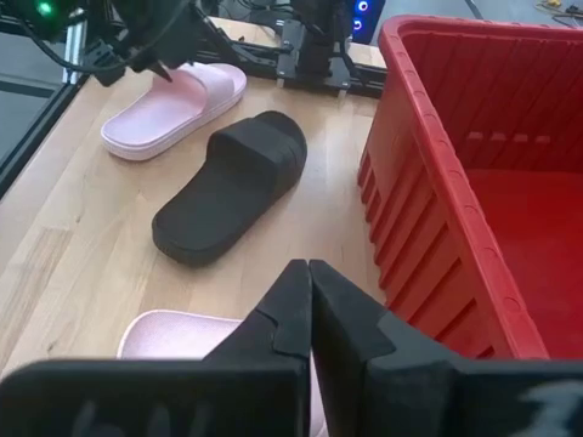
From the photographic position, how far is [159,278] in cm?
40.6

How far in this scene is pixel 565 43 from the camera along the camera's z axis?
17.78 inches

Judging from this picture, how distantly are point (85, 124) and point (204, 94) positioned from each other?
0.566 ft

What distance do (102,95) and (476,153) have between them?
1.828 feet

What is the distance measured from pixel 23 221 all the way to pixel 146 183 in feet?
0.459

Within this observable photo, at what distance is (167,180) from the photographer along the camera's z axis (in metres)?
0.495

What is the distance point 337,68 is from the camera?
0.687 meters

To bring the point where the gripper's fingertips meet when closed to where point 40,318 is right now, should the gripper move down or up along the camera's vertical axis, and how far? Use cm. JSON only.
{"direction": "down", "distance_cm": 7.6}

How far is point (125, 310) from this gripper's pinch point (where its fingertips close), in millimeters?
325

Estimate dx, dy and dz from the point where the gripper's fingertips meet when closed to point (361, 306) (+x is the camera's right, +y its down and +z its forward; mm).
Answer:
(8, -1, -32)

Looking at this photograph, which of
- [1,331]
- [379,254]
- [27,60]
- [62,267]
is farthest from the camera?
[27,60]

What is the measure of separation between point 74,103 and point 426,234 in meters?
0.520

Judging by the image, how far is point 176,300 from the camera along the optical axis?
0.395 m

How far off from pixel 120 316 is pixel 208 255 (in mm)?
102

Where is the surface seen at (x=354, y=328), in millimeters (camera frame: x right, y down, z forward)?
(11, 19, 70)

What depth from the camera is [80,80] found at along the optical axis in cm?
59.8

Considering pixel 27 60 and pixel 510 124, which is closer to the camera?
pixel 510 124

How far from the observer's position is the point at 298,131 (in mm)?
544

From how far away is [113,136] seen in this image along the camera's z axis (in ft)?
1.603

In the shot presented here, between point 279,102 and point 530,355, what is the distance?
537 mm

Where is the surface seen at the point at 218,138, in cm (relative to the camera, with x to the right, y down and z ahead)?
(-8.8, -9.5, 46.5)

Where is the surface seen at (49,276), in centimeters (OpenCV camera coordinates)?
(-24.5, 5.8, 38.6)

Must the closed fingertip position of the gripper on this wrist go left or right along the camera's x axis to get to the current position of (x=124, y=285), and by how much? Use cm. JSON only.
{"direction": "left", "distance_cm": 17.6}

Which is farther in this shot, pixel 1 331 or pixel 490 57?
pixel 490 57

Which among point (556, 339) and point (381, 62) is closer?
point (556, 339)

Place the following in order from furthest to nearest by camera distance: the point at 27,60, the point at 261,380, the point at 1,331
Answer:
the point at 27,60 → the point at 1,331 → the point at 261,380

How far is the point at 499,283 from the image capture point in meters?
0.220
